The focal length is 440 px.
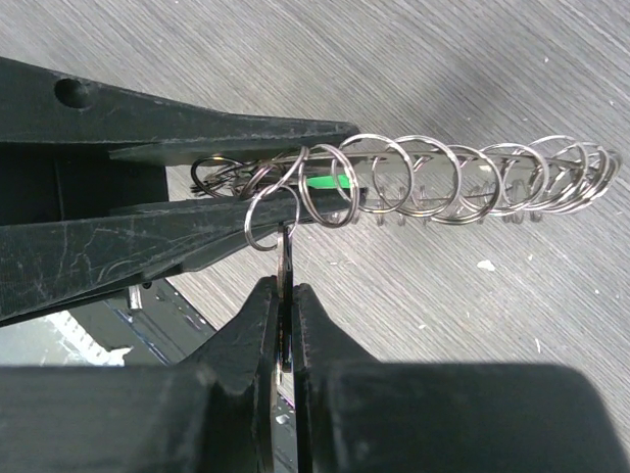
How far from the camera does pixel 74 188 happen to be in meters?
0.13

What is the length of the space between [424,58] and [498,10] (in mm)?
49

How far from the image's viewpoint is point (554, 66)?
0.27 meters

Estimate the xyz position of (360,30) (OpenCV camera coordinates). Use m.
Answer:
(0.030, -0.135, 0.290)

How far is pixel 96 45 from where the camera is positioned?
0.34m

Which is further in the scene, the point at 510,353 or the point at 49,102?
the point at 510,353

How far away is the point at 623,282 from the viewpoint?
283 mm

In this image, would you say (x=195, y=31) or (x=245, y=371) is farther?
(x=195, y=31)

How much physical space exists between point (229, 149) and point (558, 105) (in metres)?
0.23

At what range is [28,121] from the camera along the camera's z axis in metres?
0.10

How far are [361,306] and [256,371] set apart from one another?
265 mm

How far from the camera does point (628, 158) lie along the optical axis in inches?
10.54

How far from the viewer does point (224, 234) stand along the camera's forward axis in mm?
121

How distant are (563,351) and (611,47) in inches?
7.48

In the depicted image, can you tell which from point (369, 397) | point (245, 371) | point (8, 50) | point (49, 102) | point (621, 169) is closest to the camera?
point (369, 397)

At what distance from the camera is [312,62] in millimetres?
303

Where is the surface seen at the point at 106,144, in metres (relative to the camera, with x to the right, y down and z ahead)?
(-0.052, -0.023, 0.108)

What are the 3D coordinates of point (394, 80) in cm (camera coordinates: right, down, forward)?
(5.2, -10.2, 29.2)

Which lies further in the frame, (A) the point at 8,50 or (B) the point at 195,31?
(A) the point at 8,50

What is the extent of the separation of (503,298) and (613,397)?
0.10 meters

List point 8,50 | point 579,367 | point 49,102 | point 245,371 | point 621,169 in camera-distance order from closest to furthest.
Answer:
point 245,371 → point 49,102 → point 621,169 → point 579,367 → point 8,50

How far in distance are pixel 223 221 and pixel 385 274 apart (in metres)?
0.22

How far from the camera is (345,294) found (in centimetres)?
33.3
